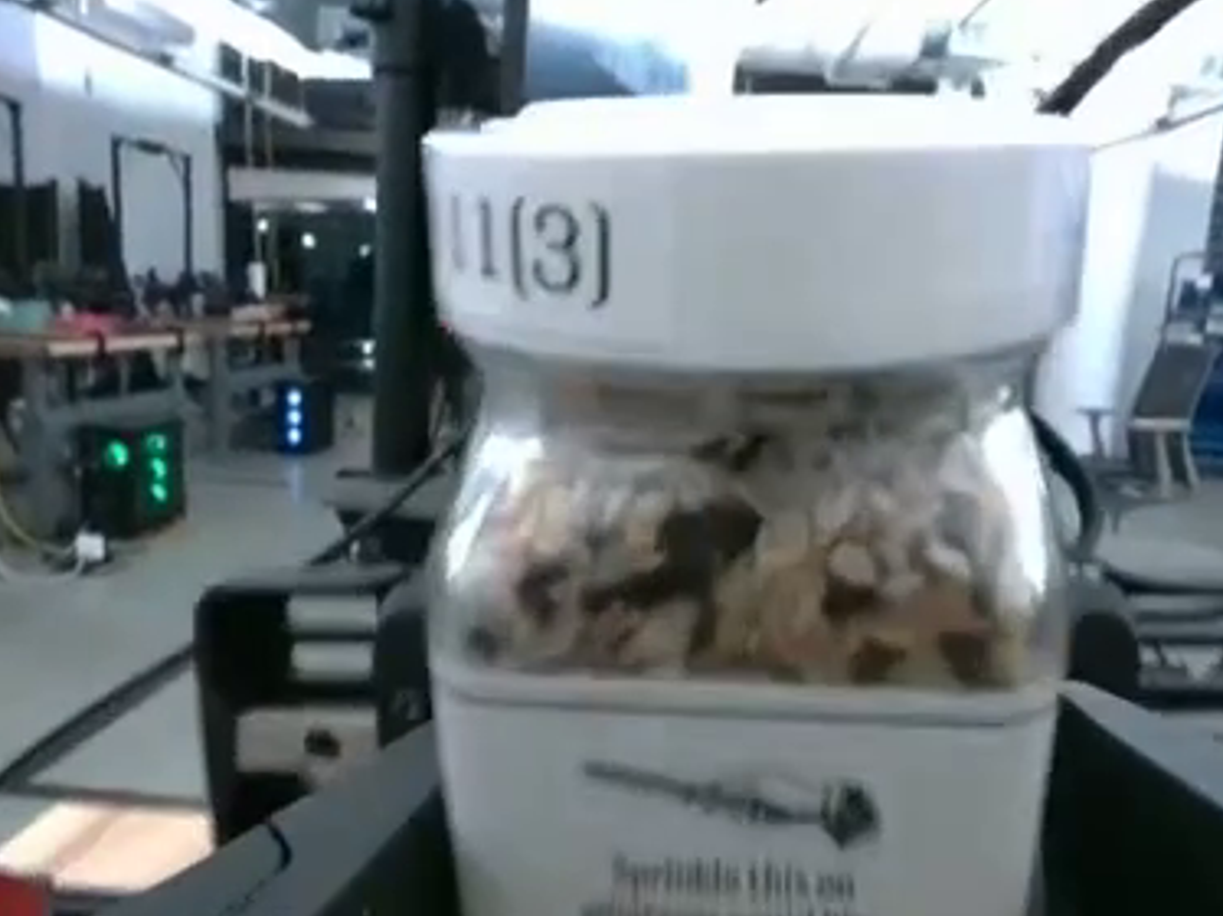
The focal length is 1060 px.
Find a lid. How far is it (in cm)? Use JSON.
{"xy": [763, 246], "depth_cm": 6.1}
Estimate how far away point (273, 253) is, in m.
5.229
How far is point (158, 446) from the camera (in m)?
4.221
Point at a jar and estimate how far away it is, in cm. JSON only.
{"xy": [743, 590], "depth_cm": 6.8}
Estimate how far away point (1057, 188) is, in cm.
6.6
